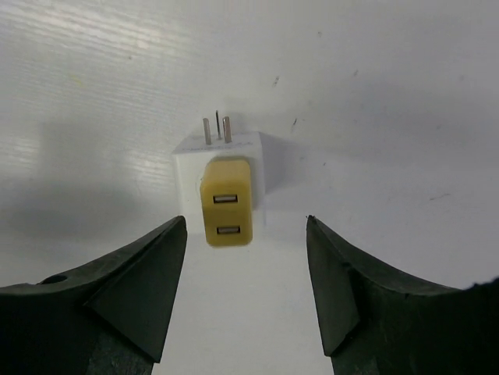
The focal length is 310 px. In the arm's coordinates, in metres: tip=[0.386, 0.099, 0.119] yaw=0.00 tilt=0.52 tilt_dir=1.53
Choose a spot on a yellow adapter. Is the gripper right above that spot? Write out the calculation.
Yellow adapter: pixel (226, 183)
Where the gripper would land: (244, 221)
Offset right in the picture ≈ -0.009 m
Offset up in the picture ≈ 0.019 m
Picture right, in the arm's axes = (cos(yaw), sin(yaw)) = (cos(0.00), sin(0.00)) = (1.000, 0.000)
Picture up, in the arm's axes = (-sin(yaw), cos(yaw)) = (0.000, 1.000)
Move = offset right × picture right + offset up × picture up = -0.009 × (1.000, 0.000) + 0.019 × (0.000, 1.000) = (-0.009, 0.019) m
Target = tip + move = (0.386, 0.099) + (-0.009, 0.019) = (0.377, 0.118) m
Distance to move = √((-0.009)² + 0.019²) = 0.021 m
Lined up (within 0.02 m)? 0.021 ≥ 0.02, so no
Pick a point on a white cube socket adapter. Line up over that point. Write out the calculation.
White cube socket adapter: pixel (196, 150)
Where the gripper would land: (244, 221)
Offset right in the picture ≈ -0.031 m
Offset up in the picture ≈ 0.024 m
Picture right, in the arm's axes = (cos(yaw), sin(yaw)) = (cos(0.00), sin(0.00)) = (1.000, 0.000)
Picture up, in the arm's axes = (-sin(yaw), cos(yaw)) = (0.000, 1.000)
Move = offset right × picture right + offset up × picture up = -0.031 × (1.000, 0.000) + 0.024 × (0.000, 1.000) = (-0.031, 0.024) m
Target = tip + move = (0.386, 0.099) + (-0.031, 0.024) = (0.355, 0.123) m
Distance to move = √((-0.031)² + 0.024²) = 0.039 m
Lined up to begin with (within 0.02 m)? 0.039 ≥ 0.02, so no
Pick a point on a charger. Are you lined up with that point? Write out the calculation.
Charger: pixel (219, 169)
Where the gripper would land: (244, 221)
Offset right in the picture ≈ -0.014 m
Offset up in the picture ≈ 0.021 m
Picture right, in the arm's axes = (cos(yaw), sin(yaw)) = (cos(0.00), sin(0.00)) = (1.000, 0.000)
Picture up, in the arm's axes = (-sin(yaw), cos(yaw)) = (0.000, 1.000)
Move = offset right × picture right + offset up × picture up = -0.014 × (1.000, 0.000) + 0.021 × (0.000, 1.000) = (-0.014, 0.021) m
Target = tip + move = (0.386, 0.099) + (-0.014, 0.021) = (0.372, 0.120) m
Distance to move = √((-0.014)² + 0.021²) = 0.025 m
Lined up (within 0.02 m)? 0.025 ≥ 0.02, so no
